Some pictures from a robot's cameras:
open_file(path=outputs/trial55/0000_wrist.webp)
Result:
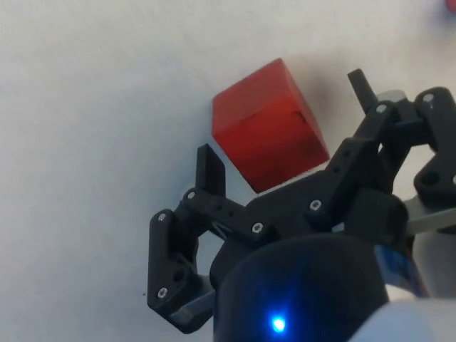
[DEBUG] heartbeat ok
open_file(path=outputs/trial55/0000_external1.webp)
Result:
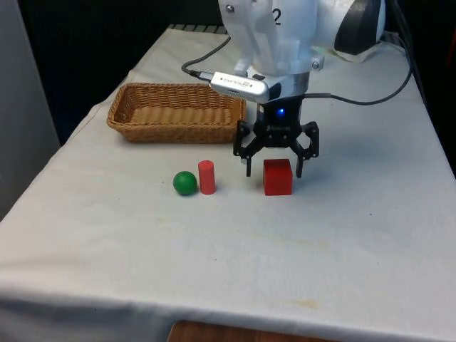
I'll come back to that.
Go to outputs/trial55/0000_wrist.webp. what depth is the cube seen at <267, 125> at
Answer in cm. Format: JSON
{"value_cm": 22.9}
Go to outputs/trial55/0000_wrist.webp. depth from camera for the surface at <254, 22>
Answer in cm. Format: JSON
{"value_cm": 24.9}
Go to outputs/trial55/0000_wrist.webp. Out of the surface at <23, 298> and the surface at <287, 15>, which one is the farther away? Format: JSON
{"value": "surface at <23, 298>"}
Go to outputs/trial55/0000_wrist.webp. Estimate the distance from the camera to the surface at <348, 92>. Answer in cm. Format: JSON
{"value_cm": 27.4}
